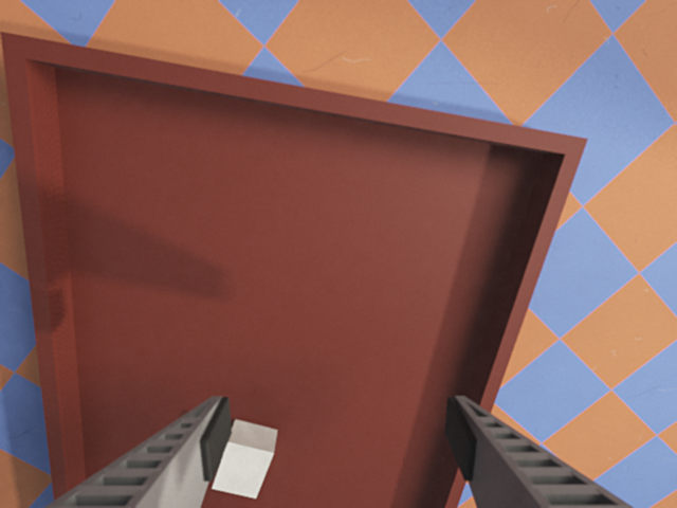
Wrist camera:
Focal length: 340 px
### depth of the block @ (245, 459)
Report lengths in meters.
The block @ (245, 459) appears at a camera distance of 0.14 metres.

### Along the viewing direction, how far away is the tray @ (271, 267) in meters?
From where the picture was taken, the tray @ (271, 267) is about 0.13 metres away.

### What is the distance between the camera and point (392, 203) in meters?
Point (392, 203) has a depth from the camera of 0.12 metres.

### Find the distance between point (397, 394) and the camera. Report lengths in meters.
Point (397, 394) has a depth from the camera of 0.15 metres.

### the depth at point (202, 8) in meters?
Looking through the camera, point (202, 8) is about 0.10 metres away.

